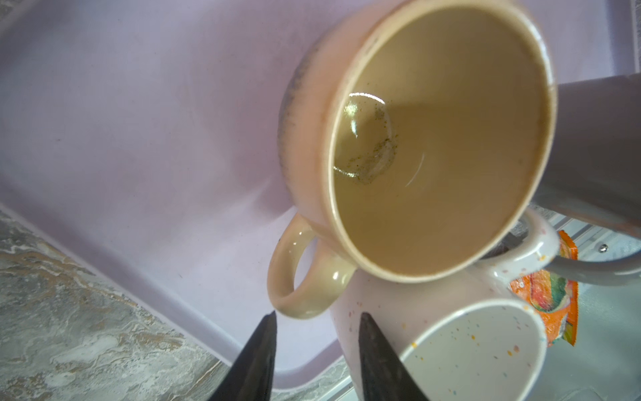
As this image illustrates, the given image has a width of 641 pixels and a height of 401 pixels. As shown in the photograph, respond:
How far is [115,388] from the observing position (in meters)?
0.170

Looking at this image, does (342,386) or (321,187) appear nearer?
(321,187)

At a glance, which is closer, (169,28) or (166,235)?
(169,28)

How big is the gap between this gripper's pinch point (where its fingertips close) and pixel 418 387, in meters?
0.045

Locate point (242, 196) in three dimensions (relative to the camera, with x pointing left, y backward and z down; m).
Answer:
(0.049, -0.146, 0.000)

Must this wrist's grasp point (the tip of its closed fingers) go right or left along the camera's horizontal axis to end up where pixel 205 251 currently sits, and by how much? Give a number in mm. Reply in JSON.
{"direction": "left", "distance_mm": 76}

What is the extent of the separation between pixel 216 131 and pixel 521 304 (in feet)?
0.548

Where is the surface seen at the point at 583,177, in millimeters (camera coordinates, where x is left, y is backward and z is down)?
(-141, -119, -10)

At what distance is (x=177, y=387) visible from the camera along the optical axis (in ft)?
0.596

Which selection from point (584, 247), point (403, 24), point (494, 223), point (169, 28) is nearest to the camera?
point (403, 24)

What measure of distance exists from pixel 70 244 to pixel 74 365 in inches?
3.85

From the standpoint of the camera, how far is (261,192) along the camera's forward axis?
0.488 ft

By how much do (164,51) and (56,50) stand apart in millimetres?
46

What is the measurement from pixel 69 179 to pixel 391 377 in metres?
0.177

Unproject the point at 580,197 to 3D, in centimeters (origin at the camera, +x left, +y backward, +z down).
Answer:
(-14.5, -12.4, 0.1)

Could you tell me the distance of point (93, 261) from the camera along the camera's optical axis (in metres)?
0.130

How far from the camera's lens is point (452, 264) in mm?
89

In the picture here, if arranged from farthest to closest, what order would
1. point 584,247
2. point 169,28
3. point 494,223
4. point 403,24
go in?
point 584,247 → point 169,28 → point 494,223 → point 403,24

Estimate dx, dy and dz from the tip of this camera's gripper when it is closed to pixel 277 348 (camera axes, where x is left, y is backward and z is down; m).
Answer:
(0.034, -0.093, 0.069)

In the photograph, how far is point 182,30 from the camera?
0.115 metres

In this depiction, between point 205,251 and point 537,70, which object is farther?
point 205,251

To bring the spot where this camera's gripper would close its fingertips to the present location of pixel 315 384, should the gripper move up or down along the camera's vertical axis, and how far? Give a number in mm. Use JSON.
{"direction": "down", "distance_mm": 117}

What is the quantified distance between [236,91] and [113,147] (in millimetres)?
73

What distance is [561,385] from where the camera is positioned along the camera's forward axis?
322 millimetres

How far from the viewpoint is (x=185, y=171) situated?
13.5cm

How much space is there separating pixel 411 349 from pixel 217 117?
0.465 ft

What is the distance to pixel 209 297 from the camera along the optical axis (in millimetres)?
162
